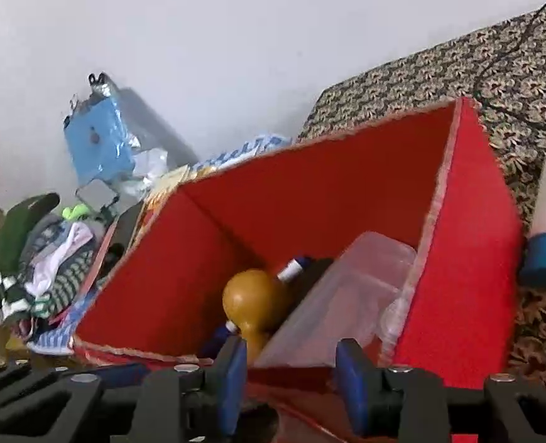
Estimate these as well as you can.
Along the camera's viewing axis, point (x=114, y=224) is 87 cm out.
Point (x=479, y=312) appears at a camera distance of 22 cm.
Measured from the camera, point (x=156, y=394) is 8 cm away.
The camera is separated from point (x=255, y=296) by 38 cm.
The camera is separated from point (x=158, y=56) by 84 cm.
